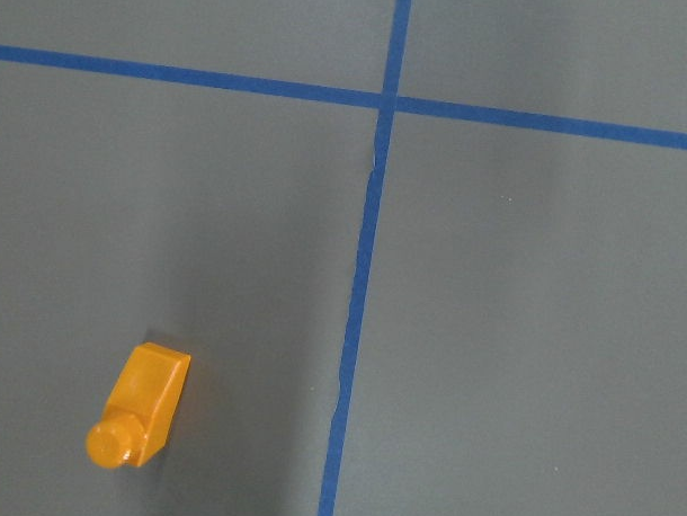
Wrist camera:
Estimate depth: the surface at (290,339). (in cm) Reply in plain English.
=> In camera coordinates, the surface at (290,339) has a depth of 33.9 centimetres.
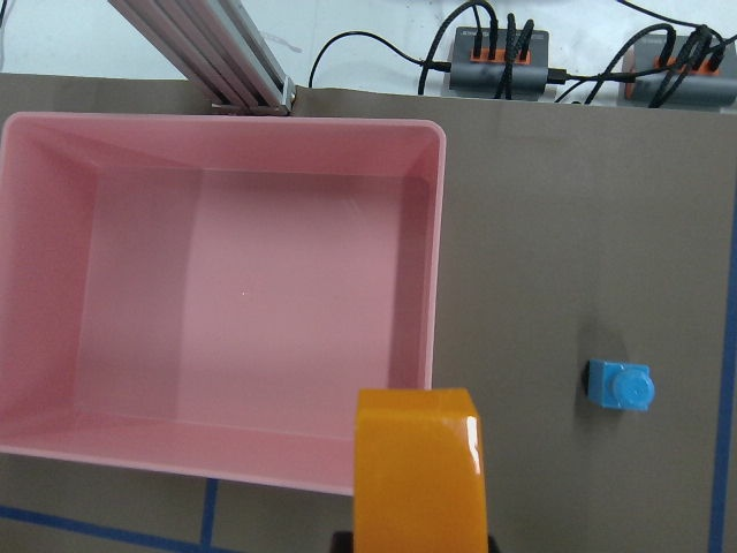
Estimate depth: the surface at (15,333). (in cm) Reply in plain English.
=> In camera coordinates, the surface at (15,333) has a depth of 40.1 centimetres.
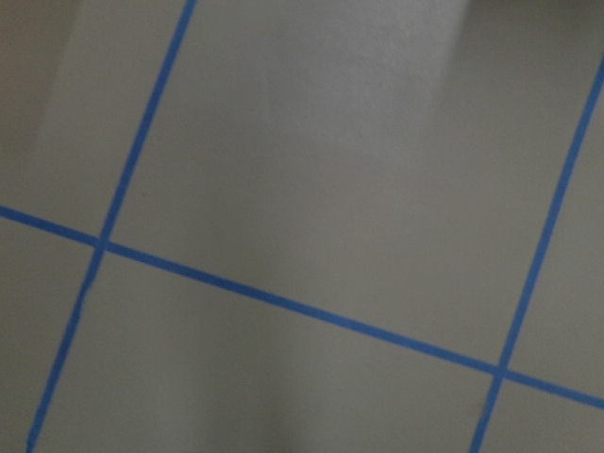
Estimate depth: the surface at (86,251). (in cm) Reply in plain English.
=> In camera coordinates, the surface at (86,251) has a depth of 40.4 centimetres.
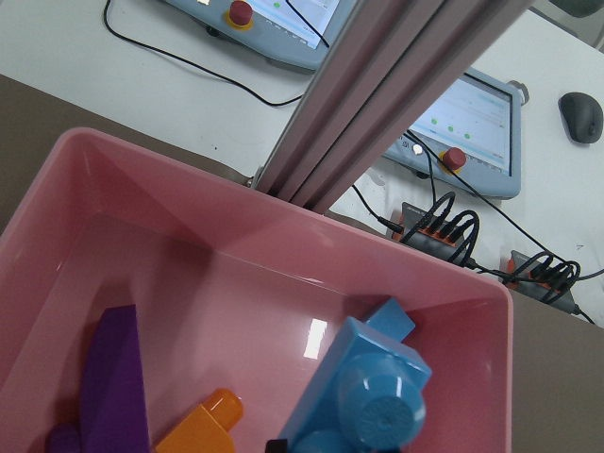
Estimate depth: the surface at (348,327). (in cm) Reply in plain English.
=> In camera coordinates, the surface at (348,327) has a depth of 18.1 centimetres.
